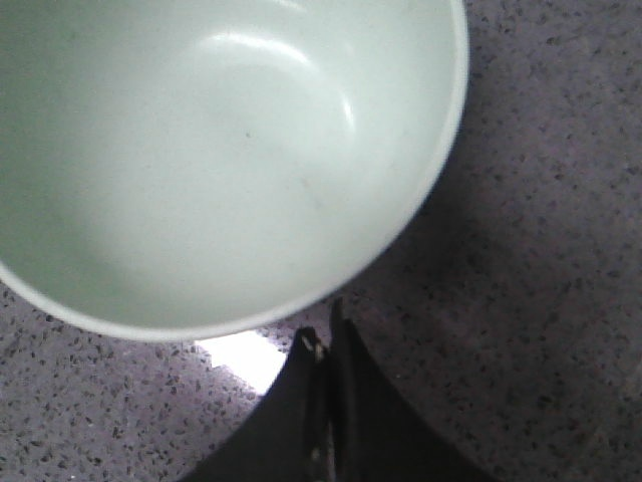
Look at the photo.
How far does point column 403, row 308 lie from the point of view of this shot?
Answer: 158 millimeters.
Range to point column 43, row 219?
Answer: 138 millimeters.
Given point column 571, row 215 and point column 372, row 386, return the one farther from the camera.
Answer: Point column 571, row 215.
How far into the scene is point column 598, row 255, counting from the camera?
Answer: 156 millimeters.
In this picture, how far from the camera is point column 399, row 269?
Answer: 161 millimeters.
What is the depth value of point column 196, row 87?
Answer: 175 millimeters.
